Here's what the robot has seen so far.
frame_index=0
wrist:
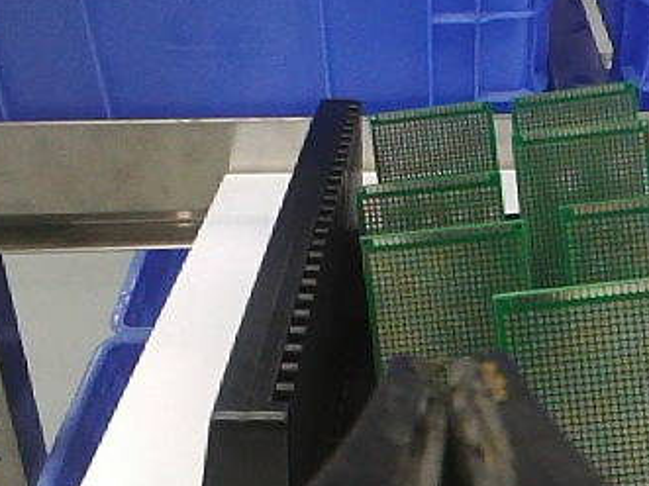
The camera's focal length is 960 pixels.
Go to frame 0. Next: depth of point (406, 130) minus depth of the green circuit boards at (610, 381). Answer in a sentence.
The gap is 16.3 centimetres.
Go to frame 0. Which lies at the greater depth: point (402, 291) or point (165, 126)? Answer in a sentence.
That would be point (165, 126).
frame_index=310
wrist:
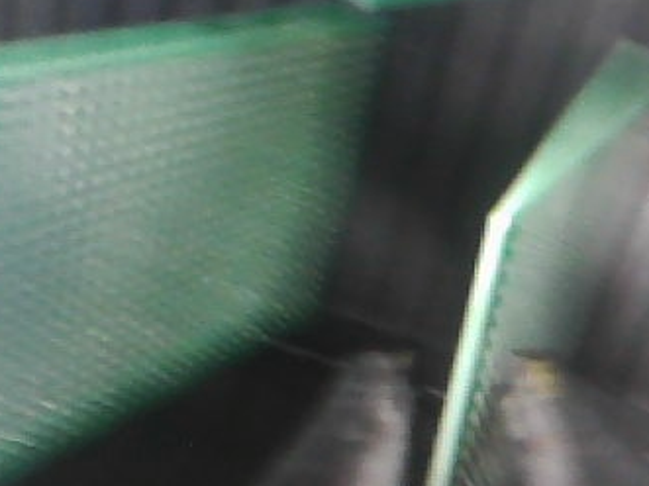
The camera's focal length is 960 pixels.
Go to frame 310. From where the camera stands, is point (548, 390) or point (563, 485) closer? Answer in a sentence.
Point (563, 485) is nearer the lens.
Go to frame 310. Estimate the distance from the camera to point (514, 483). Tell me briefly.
Depth: 9.1 centimetres.
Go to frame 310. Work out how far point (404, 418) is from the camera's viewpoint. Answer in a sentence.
The camera is 10.5 centimetres from point (404, 418).
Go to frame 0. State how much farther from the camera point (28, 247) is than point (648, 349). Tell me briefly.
Around 38.8 centimetres deeper.
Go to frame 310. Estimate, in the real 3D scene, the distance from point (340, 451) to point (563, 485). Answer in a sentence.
I'd say 2.2 centimetres.
